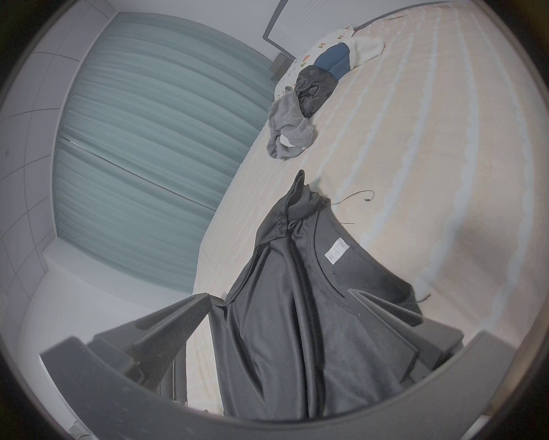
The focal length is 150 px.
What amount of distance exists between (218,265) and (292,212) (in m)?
0.496

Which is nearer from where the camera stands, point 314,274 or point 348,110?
point 314,274

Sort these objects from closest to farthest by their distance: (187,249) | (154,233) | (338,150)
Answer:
(338,150) < (154,233) < (187,249)

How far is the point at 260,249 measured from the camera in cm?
30.4

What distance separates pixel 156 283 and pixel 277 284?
2643 mm

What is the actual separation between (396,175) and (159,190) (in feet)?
6.051

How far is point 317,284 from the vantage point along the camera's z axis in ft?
0.616

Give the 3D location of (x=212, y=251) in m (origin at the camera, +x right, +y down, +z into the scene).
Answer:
(-0.351, 0.177, 0.803)

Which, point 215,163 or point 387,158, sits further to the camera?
point 215,163

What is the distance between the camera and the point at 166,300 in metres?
1.816

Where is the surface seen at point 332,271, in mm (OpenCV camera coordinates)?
(76, 66, 178)

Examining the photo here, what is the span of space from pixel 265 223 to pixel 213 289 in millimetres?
440

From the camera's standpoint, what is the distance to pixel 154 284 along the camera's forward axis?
1.868 metres

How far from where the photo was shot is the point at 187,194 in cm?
146.2

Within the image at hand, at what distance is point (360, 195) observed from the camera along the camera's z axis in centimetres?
18.4

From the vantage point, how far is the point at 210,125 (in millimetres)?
1216

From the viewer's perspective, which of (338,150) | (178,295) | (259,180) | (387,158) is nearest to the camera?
(387,158)

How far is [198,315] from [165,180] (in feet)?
5.662

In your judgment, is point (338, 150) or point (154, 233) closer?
point (338, 150)

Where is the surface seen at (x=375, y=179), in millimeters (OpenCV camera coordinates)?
(136, -55, 170)

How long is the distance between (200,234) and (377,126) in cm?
191.4

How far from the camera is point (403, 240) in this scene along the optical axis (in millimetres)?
120

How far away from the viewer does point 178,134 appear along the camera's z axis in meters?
1.161
